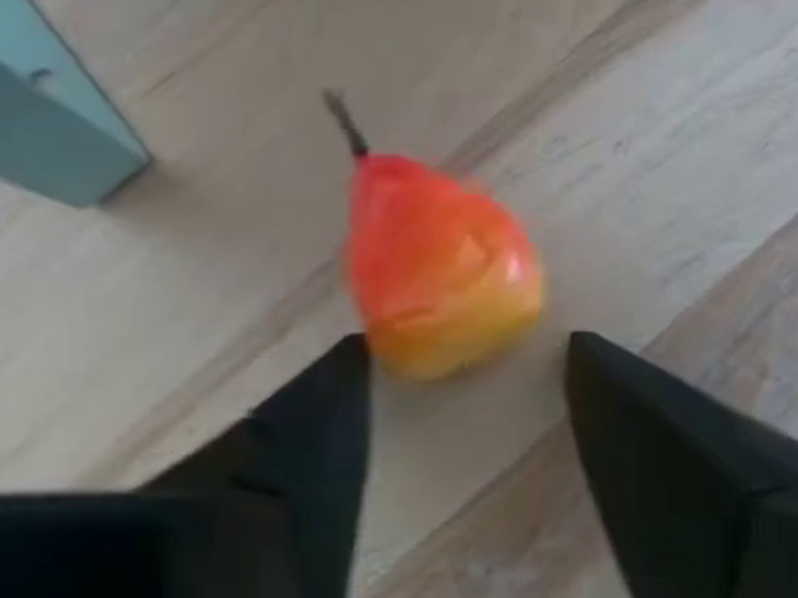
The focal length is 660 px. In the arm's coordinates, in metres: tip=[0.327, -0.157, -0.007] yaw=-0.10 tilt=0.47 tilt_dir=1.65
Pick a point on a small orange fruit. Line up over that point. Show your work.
Small orange fruit: at (439, 265)
Where the gripper would land: (465, 355)
Error right in the image ≈ -0.003 m
Error up in the image ≈ 0.015 m
Image right, in the arm's axes = (cos(yaw), sin(yaw)) = (cos(-0.10), sin(-0.10)) = (0.995, -0.100)
Image up, in the arm's axes = (-sin(yaw), cos(yaw)) = (0.100, 0.995)
Move = error right × image right + error up × image up = -0.003 × (0.995, -0.100) + 0.015 × (0.100, 0.995) = (-0.001, 0.015) m
Target = tip + move = (0.327, -0.157) + (-0.001, 0.015) = (0.326, -0.142) m
Length of the move = √((-0.001)² + 0.015²) = 0.015 m
Already lined up (within 0.02 m)? 0.015 < 0.02, so yes
